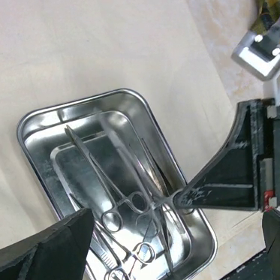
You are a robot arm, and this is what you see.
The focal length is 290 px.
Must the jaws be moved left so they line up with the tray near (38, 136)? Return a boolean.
true

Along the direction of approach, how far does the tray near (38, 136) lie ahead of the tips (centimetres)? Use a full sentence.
The gripper's remaining advance to be level with the tray near (38, 136) is 16.8 cm.

